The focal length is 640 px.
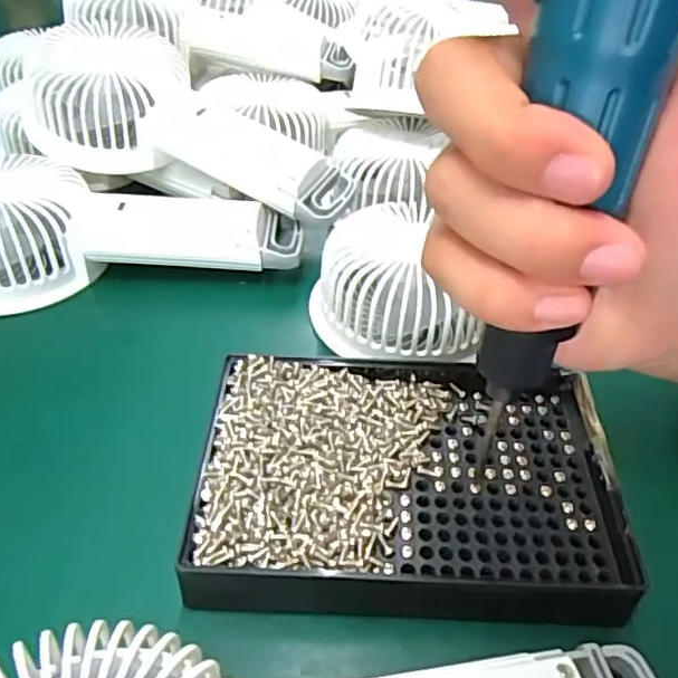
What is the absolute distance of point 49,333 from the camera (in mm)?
293

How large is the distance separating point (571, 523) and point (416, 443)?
0.187 ft

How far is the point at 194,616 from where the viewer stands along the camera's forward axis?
0.200 metres

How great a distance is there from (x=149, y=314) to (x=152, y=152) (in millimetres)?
86

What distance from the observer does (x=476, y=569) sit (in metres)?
0.198

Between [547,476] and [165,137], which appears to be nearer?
[547,476]

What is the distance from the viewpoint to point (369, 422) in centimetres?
23.3

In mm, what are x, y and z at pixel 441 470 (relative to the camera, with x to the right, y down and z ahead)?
(36, 46, 224)

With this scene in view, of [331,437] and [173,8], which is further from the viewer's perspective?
[173,8]

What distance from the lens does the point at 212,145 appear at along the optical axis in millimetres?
318

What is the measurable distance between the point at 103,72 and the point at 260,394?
19.6 centimetres

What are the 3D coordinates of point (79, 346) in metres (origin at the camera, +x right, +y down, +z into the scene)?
(-0.116, 0.003, 0.290)

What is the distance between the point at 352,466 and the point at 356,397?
0.101ft

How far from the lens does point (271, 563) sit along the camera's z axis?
0.630 feet

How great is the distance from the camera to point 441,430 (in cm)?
23.6

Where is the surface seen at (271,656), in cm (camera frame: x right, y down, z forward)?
(-2.0, 9.4, 19.3)

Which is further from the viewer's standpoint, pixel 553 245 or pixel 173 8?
pixel 173 8

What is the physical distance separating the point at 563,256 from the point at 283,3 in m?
0.392

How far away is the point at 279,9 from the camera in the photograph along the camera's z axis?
1.470ft

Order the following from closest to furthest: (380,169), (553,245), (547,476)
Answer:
1. (553,245)
2. (547,476)
3. (380,169)

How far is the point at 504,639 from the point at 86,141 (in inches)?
11.30

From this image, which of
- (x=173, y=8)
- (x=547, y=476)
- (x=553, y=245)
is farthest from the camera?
(x=173, y=8)

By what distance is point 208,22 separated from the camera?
1.290ft
